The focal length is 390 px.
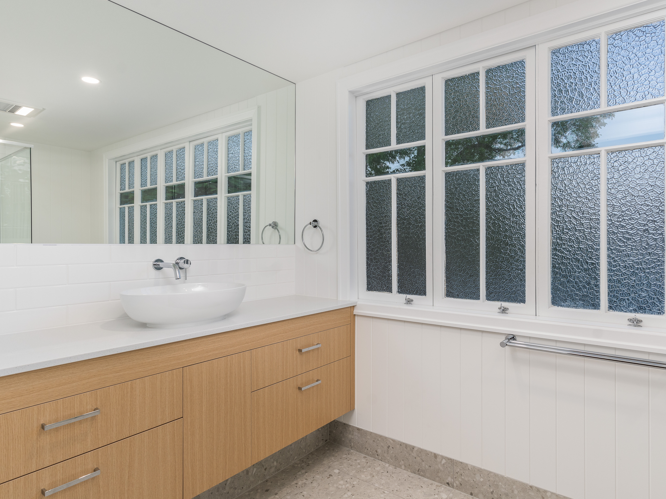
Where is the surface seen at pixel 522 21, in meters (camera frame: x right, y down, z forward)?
(0.89, -1.07, 1.79)

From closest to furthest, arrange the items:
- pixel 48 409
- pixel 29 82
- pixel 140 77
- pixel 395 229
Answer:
pixel 48 409, pixel 29 82, pixel 140 77, pixel 395 229

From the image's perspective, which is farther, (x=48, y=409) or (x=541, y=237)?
(x=541, y=237)

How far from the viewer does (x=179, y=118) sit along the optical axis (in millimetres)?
2104

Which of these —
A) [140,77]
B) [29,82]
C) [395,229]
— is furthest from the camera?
[395,229]

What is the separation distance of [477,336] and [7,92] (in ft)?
7.42

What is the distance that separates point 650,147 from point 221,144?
6.87ft

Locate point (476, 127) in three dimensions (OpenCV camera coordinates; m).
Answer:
(0.75, -0.63, 2.00)

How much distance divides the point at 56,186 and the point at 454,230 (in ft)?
6.12

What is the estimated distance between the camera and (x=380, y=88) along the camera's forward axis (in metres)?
2.37

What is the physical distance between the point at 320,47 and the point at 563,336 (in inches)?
76.8

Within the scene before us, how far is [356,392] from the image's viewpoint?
7.77ft

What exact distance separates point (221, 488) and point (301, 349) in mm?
771

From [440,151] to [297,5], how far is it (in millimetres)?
1008

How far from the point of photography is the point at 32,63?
1.63 m

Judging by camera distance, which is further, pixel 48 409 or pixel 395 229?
pixel 395 229

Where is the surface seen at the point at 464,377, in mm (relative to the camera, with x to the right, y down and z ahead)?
(664, 647, 1943)

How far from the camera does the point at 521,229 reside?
1.85 m

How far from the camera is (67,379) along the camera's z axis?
124 centimetres

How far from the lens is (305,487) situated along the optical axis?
2.05 meters

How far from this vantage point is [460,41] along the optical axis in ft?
6.51

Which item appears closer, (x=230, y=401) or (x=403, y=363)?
(x=230, y=401)

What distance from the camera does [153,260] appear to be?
6.47 ft
